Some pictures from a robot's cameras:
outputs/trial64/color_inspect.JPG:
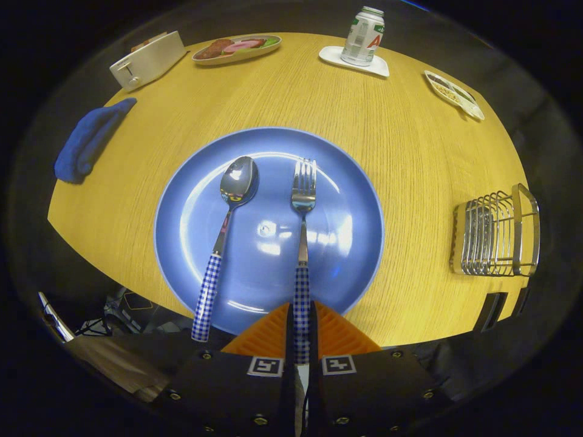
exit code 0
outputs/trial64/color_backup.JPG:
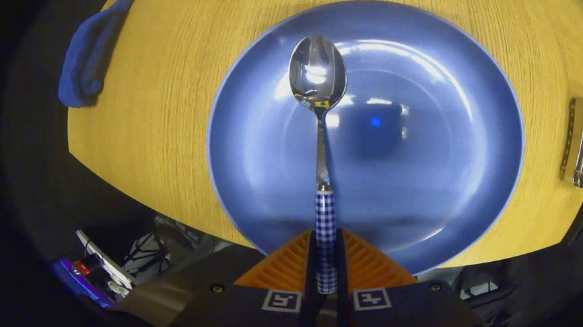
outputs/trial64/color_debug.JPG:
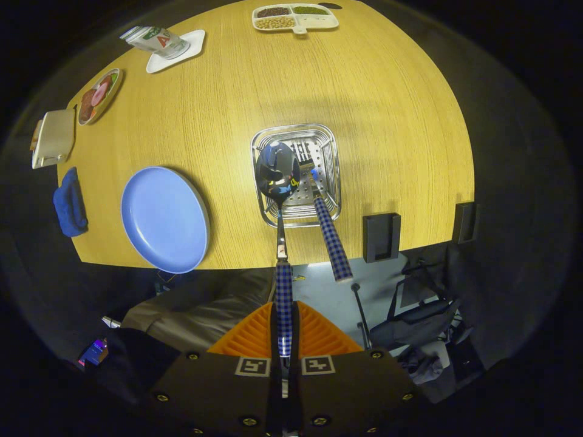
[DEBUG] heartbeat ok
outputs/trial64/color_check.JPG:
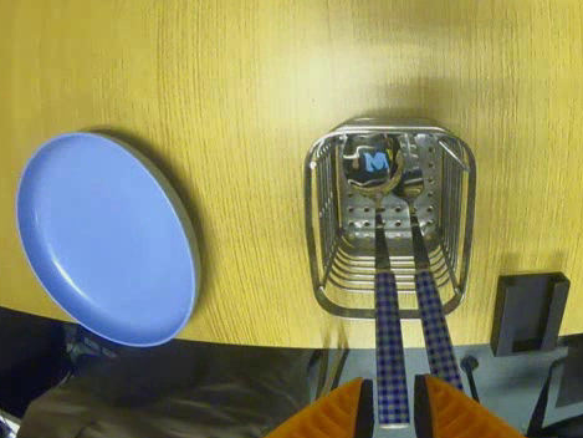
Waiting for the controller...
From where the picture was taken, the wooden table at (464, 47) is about 0.228 meters away.
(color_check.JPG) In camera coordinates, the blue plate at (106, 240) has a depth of 0.351 meters.
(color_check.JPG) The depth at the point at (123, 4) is 0.279 meters.
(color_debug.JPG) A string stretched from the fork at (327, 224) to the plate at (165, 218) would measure 0.302 meters.
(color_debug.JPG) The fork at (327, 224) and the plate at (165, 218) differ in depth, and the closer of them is the fork.
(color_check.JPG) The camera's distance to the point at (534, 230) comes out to 0.255 meters.
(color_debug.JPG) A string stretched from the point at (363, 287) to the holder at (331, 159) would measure 1.183 meters.
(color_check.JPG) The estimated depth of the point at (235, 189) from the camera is 0.308 meters.
